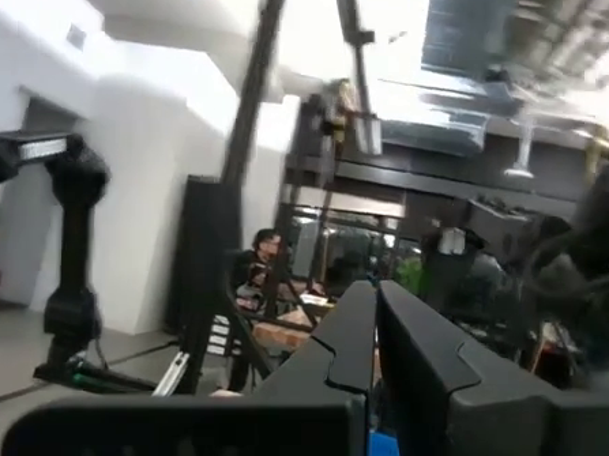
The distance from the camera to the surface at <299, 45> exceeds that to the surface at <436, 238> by 3.62 meters.
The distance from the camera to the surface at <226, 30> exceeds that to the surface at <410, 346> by 4.34 meters.
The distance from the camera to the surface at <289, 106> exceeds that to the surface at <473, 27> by 1.50 meters.
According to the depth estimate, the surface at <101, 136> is 4.70 meters from the camera.
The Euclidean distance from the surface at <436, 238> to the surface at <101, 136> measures 4.73 meters.
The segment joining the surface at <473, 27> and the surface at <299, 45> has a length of 1.63 meters.
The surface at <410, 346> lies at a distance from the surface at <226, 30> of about 4.82 meters.
